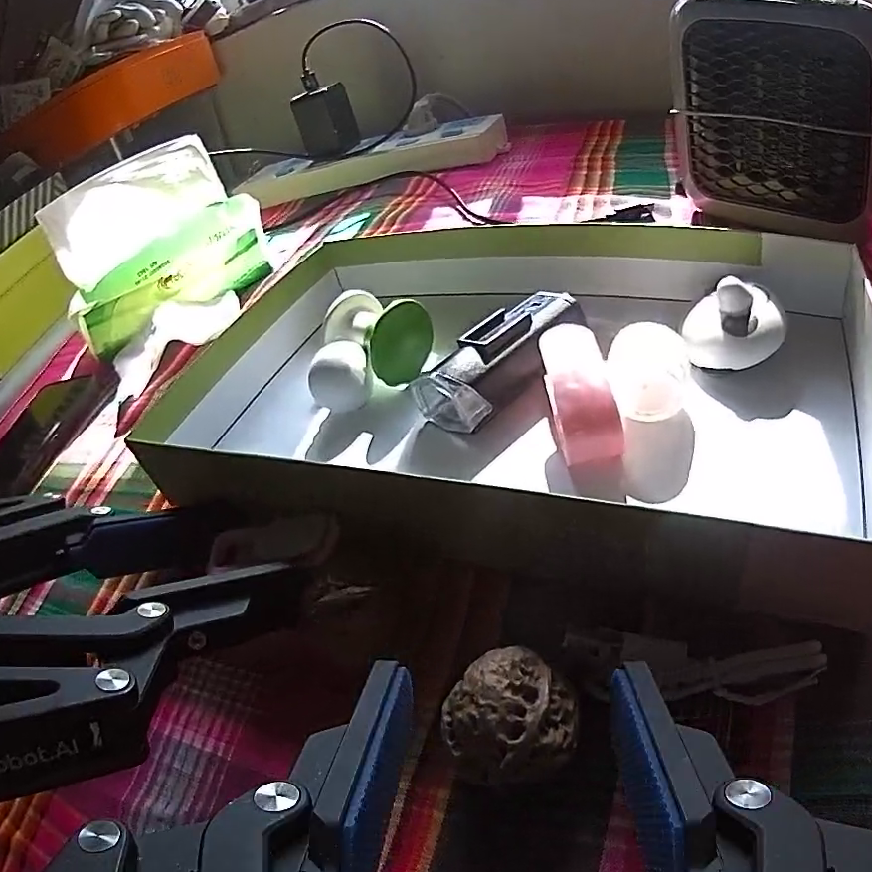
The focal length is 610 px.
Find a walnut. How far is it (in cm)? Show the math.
Pixel: (510, 731)
Endpoints: (440, 715), (579, 715)
Apparent size = 579 - 440 = 139 px
True size: about 2.8 cm
Distance = focal length * true size / apparent size = 610 * 2.8 / 139 = 12.3 cm
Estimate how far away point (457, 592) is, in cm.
16.7
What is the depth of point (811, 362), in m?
0.197
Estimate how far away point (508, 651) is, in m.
0.126
